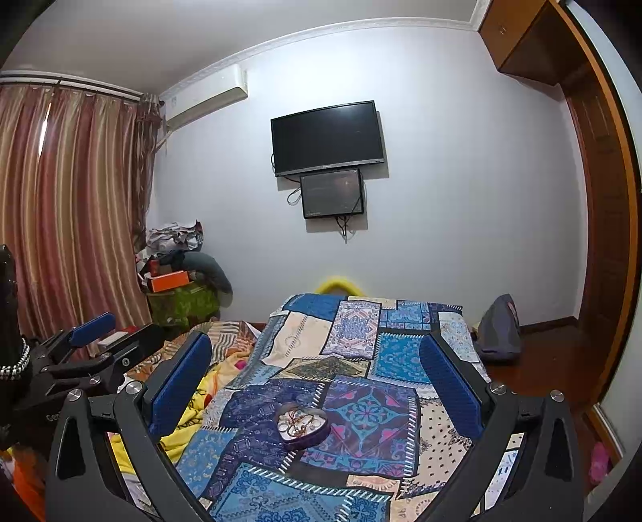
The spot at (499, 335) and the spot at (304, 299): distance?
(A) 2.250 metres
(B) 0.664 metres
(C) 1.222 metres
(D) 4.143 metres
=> C
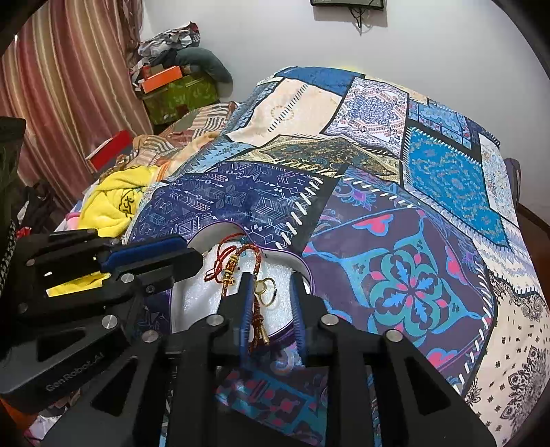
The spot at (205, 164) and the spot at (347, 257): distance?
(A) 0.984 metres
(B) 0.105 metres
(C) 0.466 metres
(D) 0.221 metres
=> D
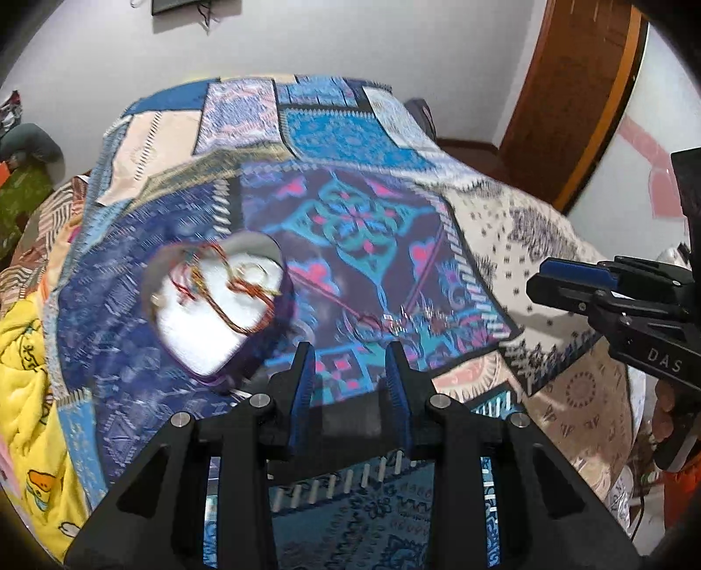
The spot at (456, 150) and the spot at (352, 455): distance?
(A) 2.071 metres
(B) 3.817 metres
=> A
